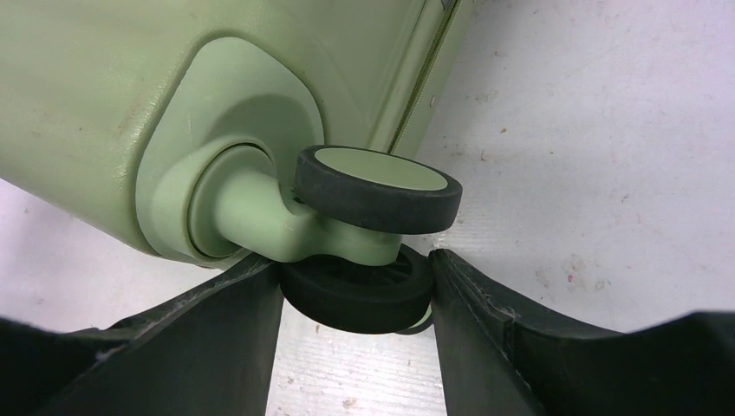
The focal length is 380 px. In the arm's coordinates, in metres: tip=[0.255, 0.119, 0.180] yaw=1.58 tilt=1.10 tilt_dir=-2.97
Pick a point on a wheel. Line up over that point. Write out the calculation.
Wheel: at (355, 298)
Going straight down, the gripper lands at: (357, 253)
Gap right in the picture ≈ 0.014 m
Gap up in the picture ≈ -0.016 m
Picture right, in the arm's axes = (cos(yaw), sin(yaw)) = (cos(1.58), sin(1.58)) = (-0.009, 1.000)
Picture up, in the arm's axes = (-sin(yaw), cos(yaw)) = (-1.000, -0.009)
Move = gap right × picture right + gap up × picture up = 0.014 × (-0.009, 1.000) + (-0.016) × (-1.000, -0.009) = (0.016, 0.014) m
New position = tip + move = (0.255, 0.119) + (0.016, 0.014) = (0.271, 0.133) m
Length of the move = √(0.016² + 0.014²) = 0.021 m
Lined up to begin with (within 0.02 m)? 0.021 ≥ 0.02, so no
